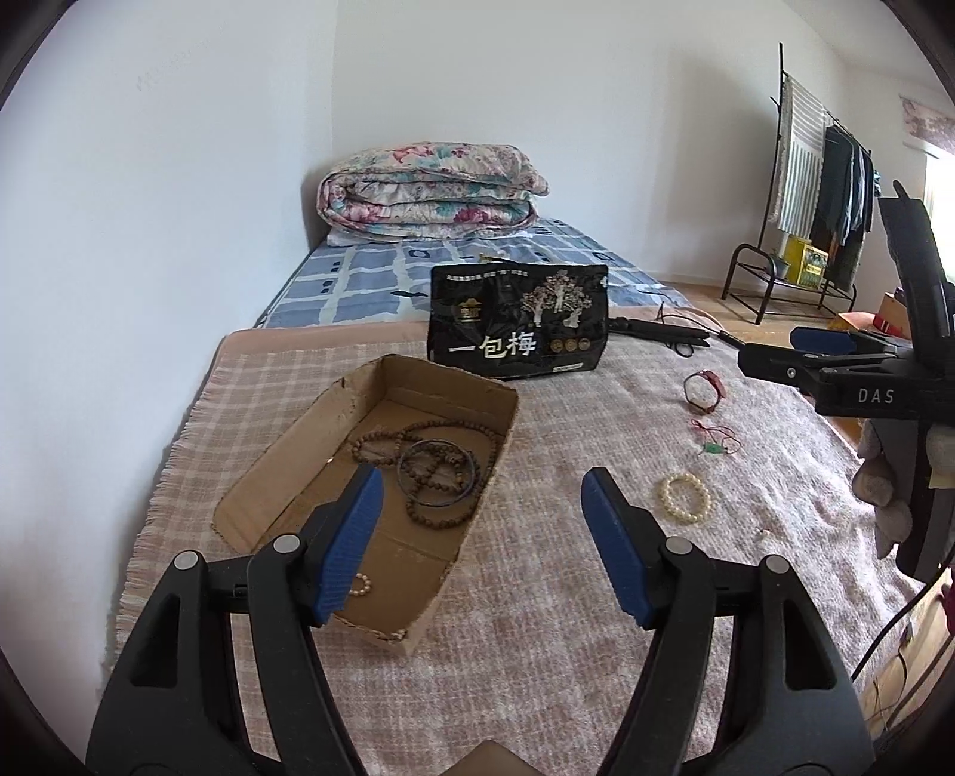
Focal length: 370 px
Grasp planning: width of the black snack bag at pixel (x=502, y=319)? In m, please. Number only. 0.145
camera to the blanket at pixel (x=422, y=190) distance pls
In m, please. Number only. 1.048
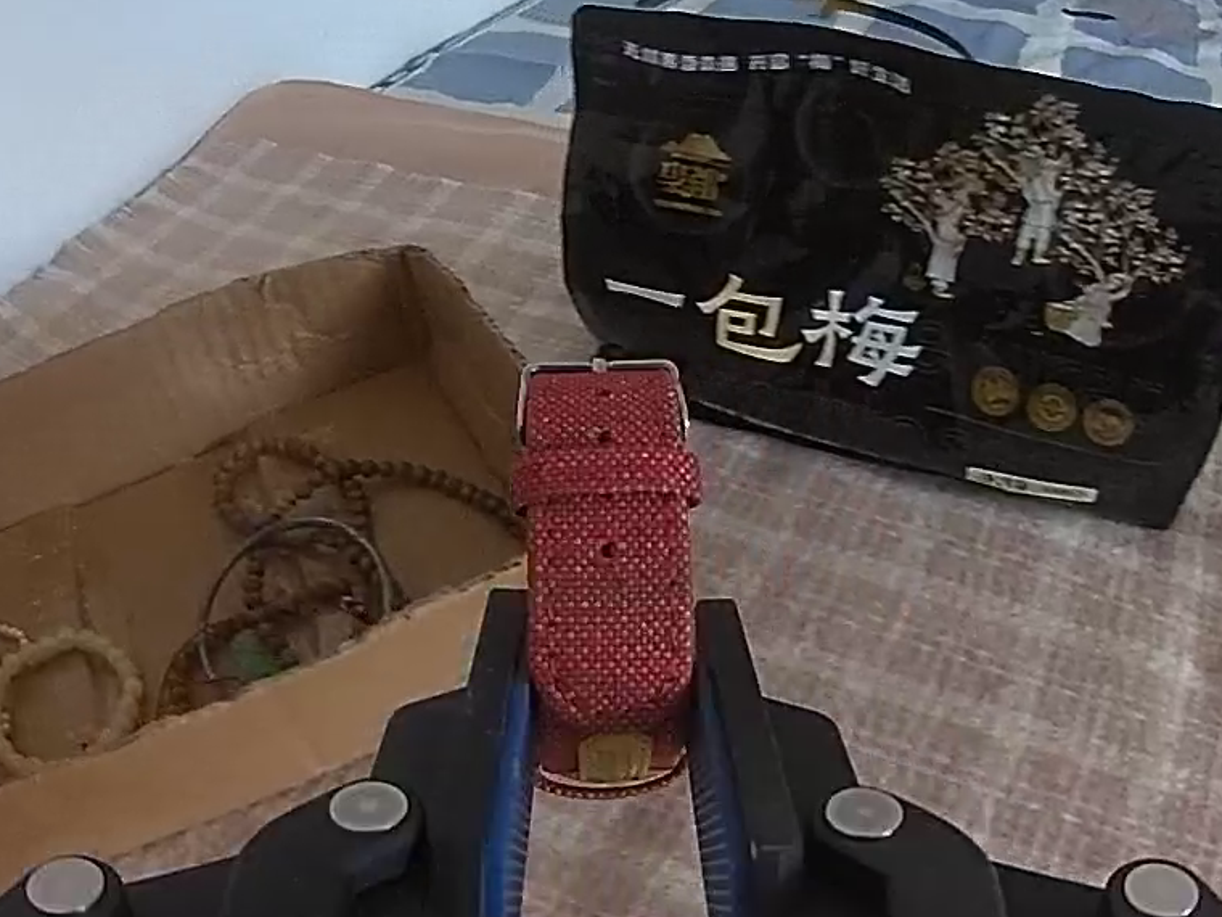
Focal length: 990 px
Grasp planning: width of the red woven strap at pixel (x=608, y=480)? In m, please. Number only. 0.018
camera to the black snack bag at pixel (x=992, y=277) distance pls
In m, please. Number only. 0.299
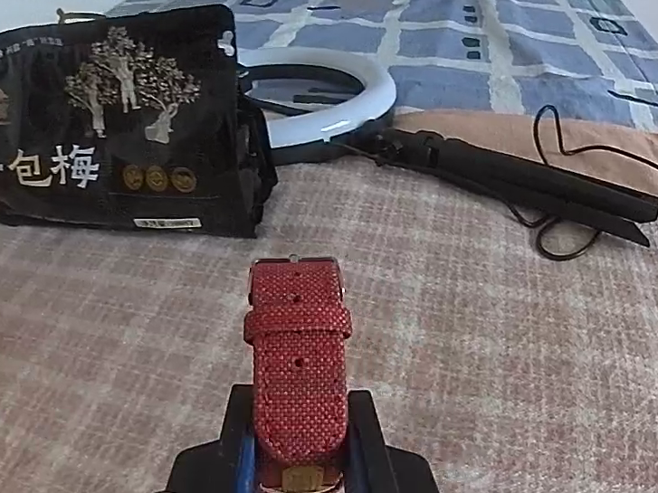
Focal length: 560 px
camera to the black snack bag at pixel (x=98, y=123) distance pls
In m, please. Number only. 0.349
